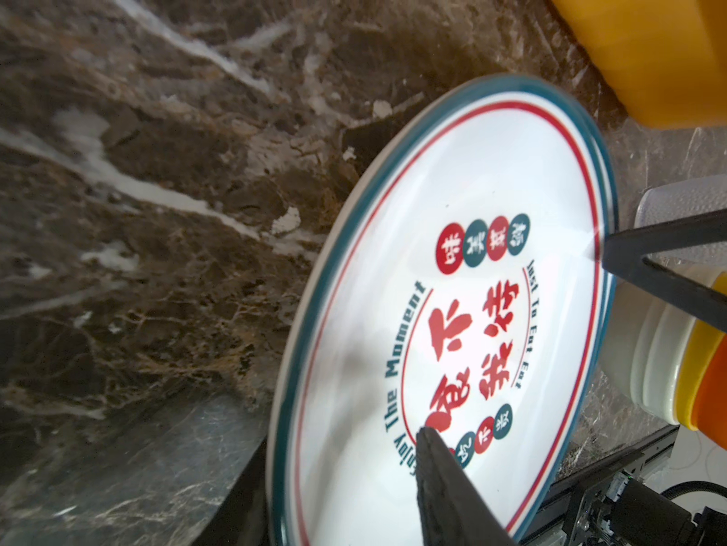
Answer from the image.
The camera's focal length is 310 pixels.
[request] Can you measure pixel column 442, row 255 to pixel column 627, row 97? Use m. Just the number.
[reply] 0.194
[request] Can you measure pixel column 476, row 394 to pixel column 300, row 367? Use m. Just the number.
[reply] 0.111
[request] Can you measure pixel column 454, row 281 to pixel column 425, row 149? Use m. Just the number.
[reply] 0.058
